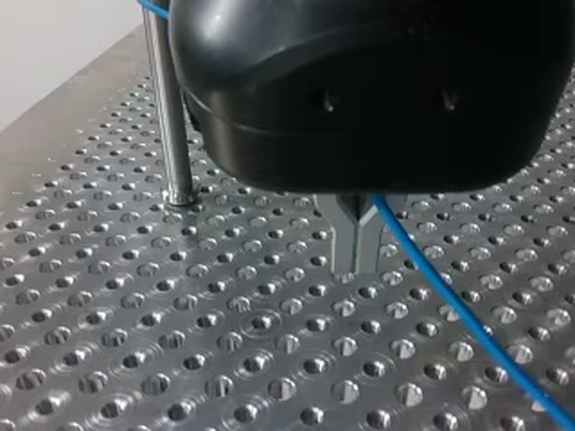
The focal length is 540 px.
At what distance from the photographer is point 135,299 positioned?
0.214m

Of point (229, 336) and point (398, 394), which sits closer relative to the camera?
point (398, 394)

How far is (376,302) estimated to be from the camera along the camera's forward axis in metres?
0.208

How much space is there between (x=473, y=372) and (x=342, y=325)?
4.8 cm

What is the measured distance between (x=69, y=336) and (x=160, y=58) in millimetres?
120

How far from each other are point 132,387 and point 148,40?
144 millimetres

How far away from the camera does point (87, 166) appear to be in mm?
311

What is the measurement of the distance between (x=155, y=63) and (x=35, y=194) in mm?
98

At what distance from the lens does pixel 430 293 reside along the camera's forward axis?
212mm

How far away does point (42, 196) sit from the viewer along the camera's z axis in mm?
280

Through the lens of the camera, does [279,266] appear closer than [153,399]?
No

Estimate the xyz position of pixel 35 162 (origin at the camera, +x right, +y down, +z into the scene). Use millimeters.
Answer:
(-140, -29, 314)

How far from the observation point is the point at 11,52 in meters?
1.149

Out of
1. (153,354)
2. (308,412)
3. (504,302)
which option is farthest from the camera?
(504,302)

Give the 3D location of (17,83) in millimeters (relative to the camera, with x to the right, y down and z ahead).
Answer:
(-562, -275, 1180)

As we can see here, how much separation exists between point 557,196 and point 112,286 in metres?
0.221

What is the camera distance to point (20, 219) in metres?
0.262

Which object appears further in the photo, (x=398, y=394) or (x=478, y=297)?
(x=478, y=297)

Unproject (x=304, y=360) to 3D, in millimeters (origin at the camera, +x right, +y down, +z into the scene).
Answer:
(6, 49, 183)

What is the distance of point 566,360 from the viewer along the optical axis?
7.13 inches

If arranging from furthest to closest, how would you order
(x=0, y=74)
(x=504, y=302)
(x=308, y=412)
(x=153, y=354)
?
(x=0, y=74) → (x=504, y=302) → (x=153, y=354) → (x=308, y=412)

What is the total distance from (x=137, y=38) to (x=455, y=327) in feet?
1.523

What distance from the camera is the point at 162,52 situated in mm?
237
